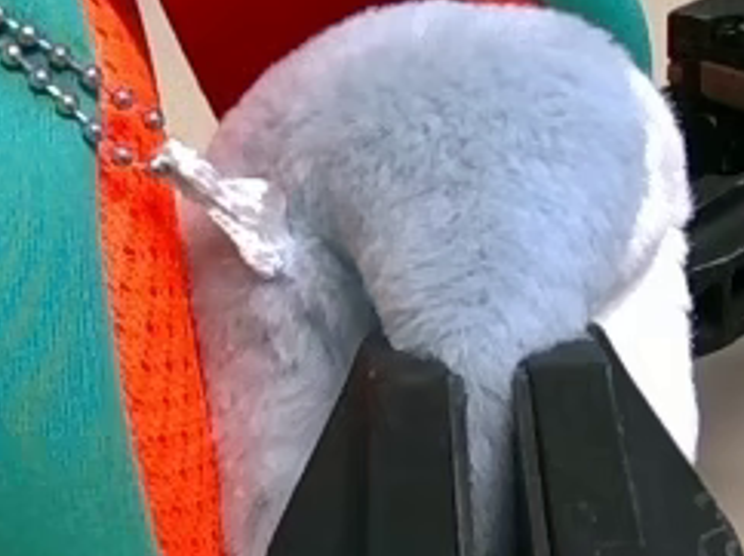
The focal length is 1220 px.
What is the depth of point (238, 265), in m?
0.13
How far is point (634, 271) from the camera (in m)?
0.13
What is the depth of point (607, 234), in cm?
12.6
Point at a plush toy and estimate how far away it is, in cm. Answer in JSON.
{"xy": [453, 198], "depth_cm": 12.4}
